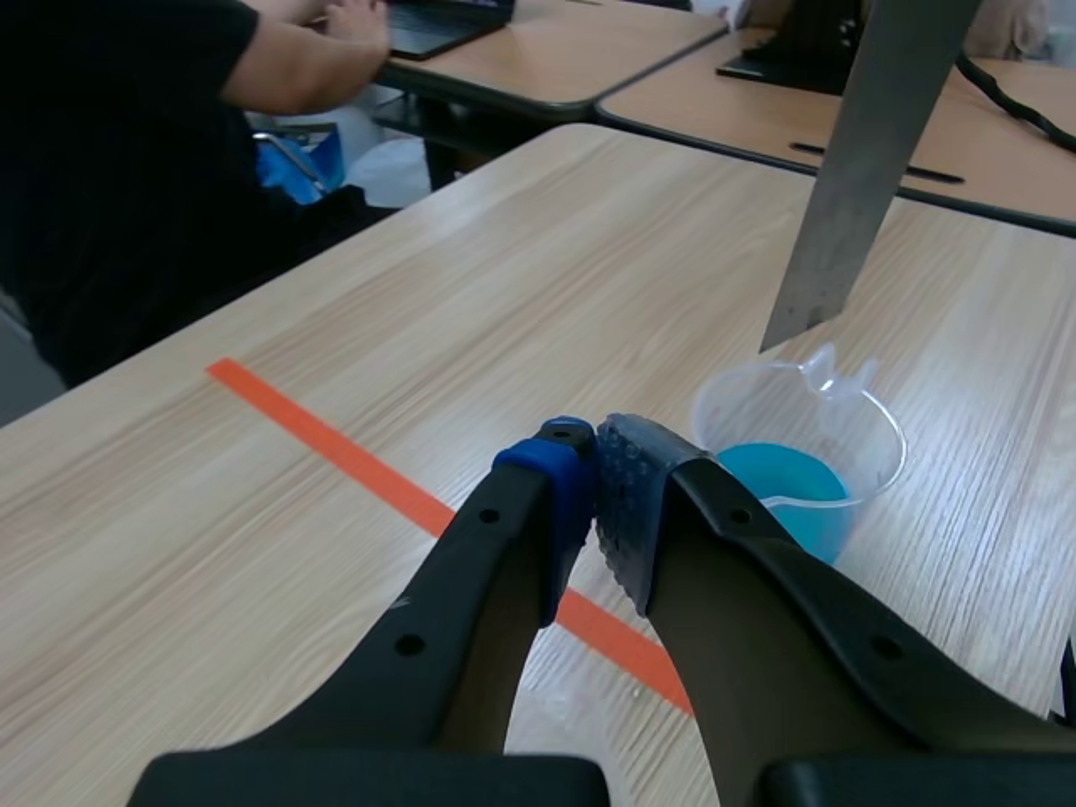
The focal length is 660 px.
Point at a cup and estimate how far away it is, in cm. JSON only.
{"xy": [801, 432], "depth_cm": 35.3}
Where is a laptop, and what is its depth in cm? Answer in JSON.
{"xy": [427, 29], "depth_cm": 110.0}
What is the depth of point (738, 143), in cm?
73.7
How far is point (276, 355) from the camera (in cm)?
49.8
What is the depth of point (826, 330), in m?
0.49
